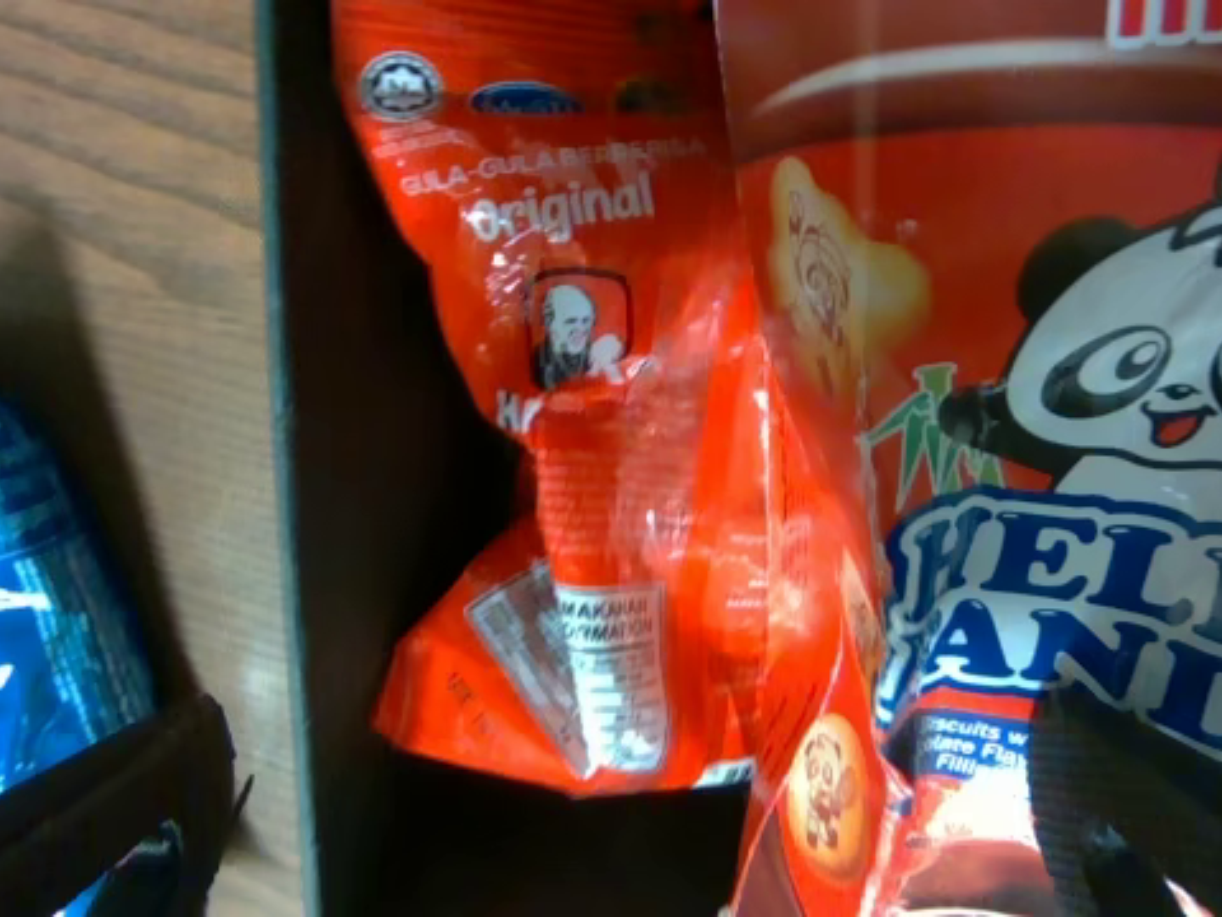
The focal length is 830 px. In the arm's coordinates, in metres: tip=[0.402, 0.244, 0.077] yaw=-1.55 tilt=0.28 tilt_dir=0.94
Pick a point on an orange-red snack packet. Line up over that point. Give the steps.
Orange-red snack packet: pixel (574, 459)
Spot straight below the gripper: (667, 628)
Gap right in the image ≈ -0.013 m
Gap up in the image ≈ 0.026 m
Image right, in the arm's axes = (cos(yaw), sin(yaw)) = (cos(-1.55), sin(-1.55)) = (0.021, -1.000)
Image up, in the arm's axes = (-sin(yaw), cos(yaw)) = (1.000, 0.021)
Move = gap right · image right + gap up · image up = -0.013 · (0.021, -1.000) + 0.026 · (1.000, 0.021) = (0.026, 0.014) m
Target = tip + move = (0.402, 0.244) + (0.026, 0.014) = (0.428, 0.258) m
Distance to move = √(0.026² + 0.014²) = 0.030 m
Lined up before the move (within 0.02 m)? 0.030 ≥ 0.02, so no
